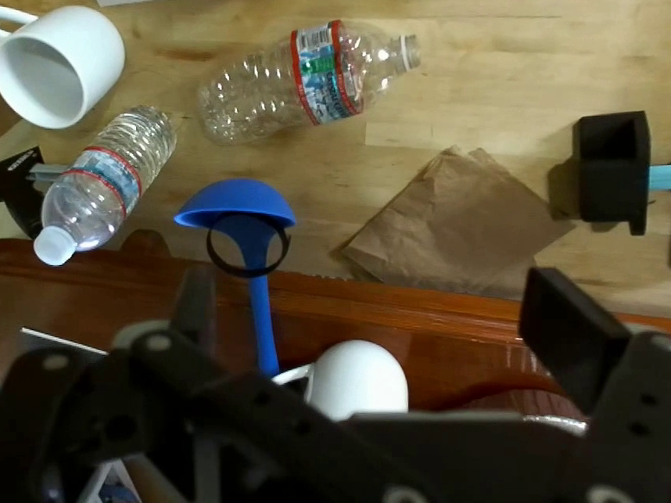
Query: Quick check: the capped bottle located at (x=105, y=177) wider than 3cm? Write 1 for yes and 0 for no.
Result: 1
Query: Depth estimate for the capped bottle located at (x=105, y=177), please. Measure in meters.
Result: It's 0.468m away.
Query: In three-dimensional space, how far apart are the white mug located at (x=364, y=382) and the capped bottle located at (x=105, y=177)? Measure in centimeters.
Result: It comes to 26.0cm.
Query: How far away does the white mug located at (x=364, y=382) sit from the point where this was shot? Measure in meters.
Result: About 0.430m from the camera.
